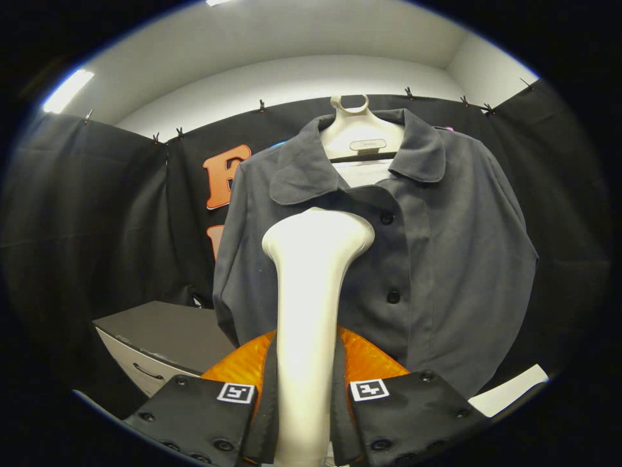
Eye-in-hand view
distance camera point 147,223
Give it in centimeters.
87.0 cm.
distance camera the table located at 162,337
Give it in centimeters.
32.6 cm.
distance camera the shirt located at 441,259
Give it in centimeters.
18.9 cm.
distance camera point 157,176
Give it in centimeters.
94.0 cm.
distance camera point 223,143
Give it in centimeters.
100.2 cm.
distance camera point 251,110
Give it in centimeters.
99.0 cm.
